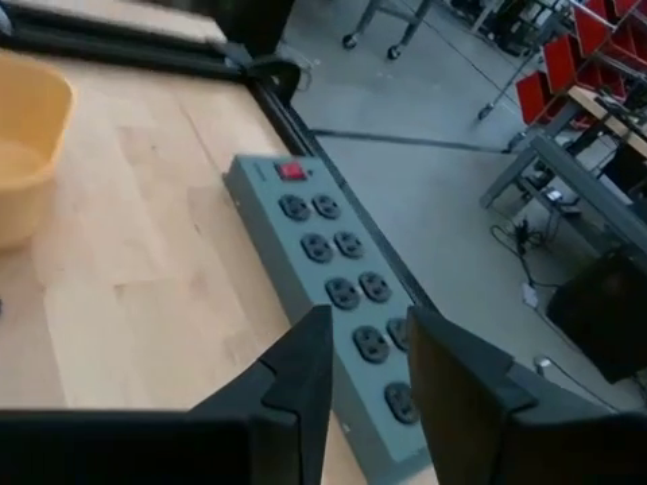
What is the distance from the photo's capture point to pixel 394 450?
0.968 feet

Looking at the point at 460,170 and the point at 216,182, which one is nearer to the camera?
the point at 216,182

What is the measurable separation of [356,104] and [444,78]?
5.776 ft

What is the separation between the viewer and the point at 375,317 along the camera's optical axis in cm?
37.4

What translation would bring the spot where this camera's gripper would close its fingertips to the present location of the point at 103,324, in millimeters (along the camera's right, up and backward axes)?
(-166, -38, -197)

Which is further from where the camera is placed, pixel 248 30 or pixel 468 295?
pixel 248 30

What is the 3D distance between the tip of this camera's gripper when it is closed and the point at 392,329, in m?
0.270

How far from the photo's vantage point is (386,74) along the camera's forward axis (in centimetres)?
356.4

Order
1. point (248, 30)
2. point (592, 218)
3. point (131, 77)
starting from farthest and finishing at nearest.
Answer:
1. point (592, 218)
2. point (248, 30)
3. point (131, 77)

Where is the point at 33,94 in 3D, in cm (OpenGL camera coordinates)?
(-22.8, 11.6, -34.2)

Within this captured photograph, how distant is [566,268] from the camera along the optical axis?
2683 millimetres

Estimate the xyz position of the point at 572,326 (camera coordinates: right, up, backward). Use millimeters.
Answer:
(1241, -420, -2155)

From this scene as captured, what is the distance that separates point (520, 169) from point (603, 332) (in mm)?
1039

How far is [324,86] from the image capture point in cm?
286.1

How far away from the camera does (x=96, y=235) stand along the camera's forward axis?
352 millimetres

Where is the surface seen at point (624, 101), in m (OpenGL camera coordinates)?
(1.728, 0.808, -2.477)

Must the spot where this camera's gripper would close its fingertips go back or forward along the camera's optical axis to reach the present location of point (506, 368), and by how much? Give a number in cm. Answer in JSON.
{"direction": "back", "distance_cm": 3.8}

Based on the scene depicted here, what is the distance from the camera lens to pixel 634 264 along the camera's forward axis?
1.955 m

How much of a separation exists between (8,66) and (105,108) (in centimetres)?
13.4

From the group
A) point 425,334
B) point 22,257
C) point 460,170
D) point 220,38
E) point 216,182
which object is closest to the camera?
point 425,334

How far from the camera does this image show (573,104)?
2.335 metres

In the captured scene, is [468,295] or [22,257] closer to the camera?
[22,257]

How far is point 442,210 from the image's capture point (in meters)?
2.466

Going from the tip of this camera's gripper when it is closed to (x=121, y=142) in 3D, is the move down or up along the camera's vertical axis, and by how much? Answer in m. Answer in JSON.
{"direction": "up", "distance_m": 0.120}

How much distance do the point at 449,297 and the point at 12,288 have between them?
6.086 feet

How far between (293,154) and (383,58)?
3603 millimetres

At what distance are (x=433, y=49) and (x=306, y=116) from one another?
300.6cm
